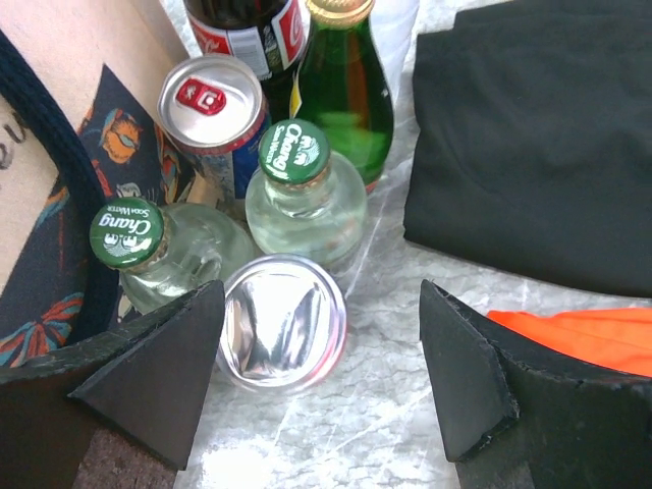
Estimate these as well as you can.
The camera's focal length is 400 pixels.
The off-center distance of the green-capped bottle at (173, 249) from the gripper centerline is 5.6 cm to the left.
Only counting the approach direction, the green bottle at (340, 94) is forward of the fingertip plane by 10.4 cm.
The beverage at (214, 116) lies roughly 10.5 cm from the fingertips.
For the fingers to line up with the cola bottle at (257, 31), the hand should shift 3.3 cm to the left.
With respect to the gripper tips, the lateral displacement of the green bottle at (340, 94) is 0.8 cm to the right.
